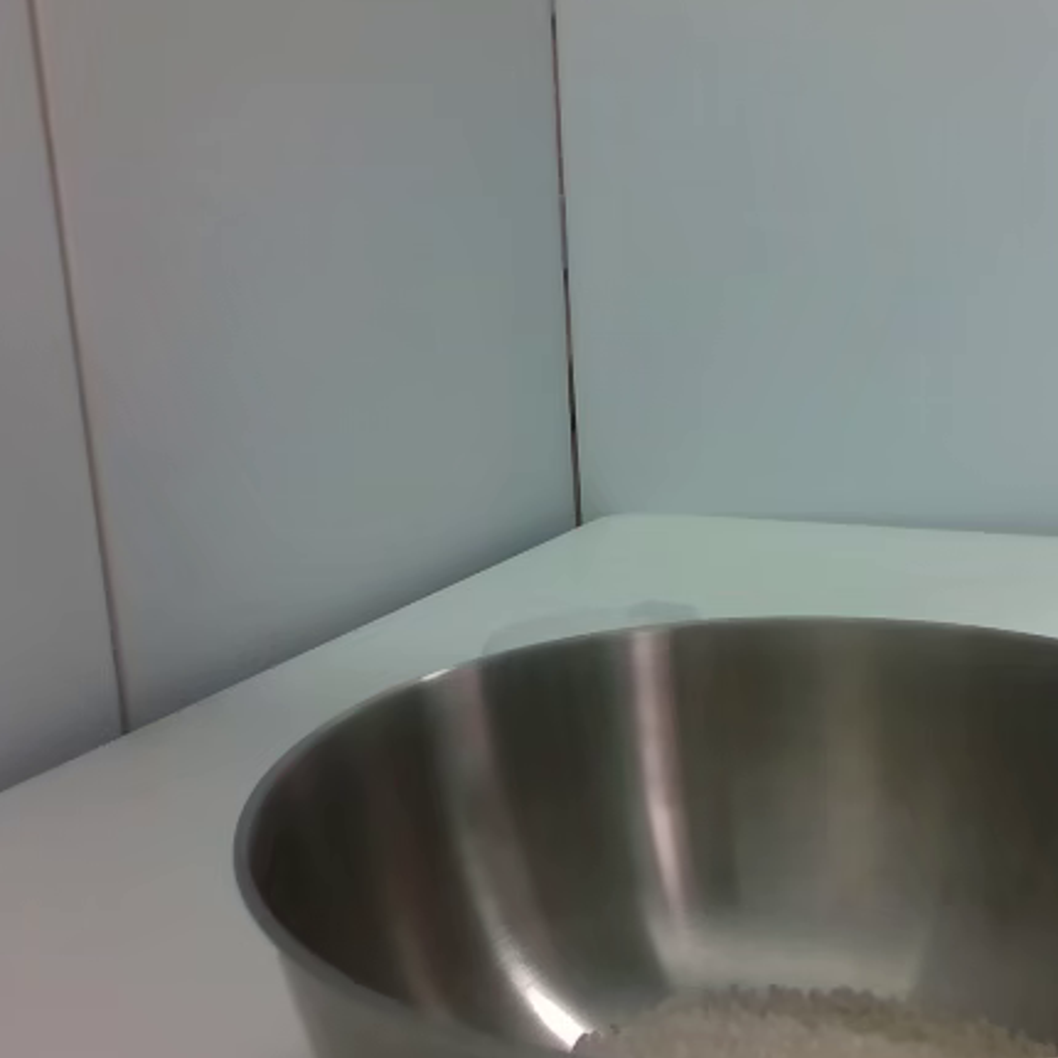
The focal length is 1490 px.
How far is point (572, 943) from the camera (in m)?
0.389
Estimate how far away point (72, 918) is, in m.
0.457
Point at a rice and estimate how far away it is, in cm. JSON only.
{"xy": [813, 1034], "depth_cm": 36.8}
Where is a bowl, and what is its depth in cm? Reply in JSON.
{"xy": [837, 800], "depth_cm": 39.9}
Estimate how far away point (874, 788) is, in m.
0.396
